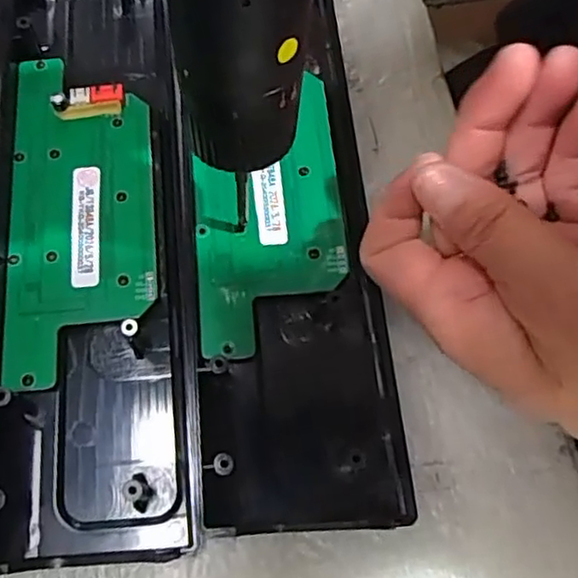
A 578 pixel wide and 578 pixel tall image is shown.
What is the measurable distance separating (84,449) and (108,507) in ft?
0.07

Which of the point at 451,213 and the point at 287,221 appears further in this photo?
the point at 287,221

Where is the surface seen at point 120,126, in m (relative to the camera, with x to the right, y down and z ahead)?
(-0.068, -0.065, 0.247)

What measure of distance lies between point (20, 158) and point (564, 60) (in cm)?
19.0

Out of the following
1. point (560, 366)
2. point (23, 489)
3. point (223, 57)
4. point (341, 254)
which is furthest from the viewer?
point (341, 254)

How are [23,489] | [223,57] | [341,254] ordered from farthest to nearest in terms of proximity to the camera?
[341,254]
[23,489]
[223,57]

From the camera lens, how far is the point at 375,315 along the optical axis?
239 mm

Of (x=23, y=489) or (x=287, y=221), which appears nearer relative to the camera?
(x=23, y=489)

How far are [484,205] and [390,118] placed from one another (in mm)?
95

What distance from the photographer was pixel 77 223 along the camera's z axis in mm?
232

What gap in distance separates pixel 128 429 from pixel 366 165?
0.445 ft

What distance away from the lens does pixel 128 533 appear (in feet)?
0.67

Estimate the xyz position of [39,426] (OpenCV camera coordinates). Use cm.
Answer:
(-8.6, 4.7, 21.6)

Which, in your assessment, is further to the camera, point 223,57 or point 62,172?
point 62,172

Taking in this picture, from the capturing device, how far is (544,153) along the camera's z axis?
0.20m

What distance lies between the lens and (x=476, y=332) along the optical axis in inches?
7.32

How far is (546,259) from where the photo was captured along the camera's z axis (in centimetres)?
17.4

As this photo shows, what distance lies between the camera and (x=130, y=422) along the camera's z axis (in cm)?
21.9

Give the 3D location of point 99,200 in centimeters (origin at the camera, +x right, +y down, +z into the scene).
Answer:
(-7.2, -3.4, 23.5)

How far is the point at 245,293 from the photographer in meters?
0.23

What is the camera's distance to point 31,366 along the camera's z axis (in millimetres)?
214

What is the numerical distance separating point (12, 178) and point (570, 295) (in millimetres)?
194

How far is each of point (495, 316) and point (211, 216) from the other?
0.345 ft
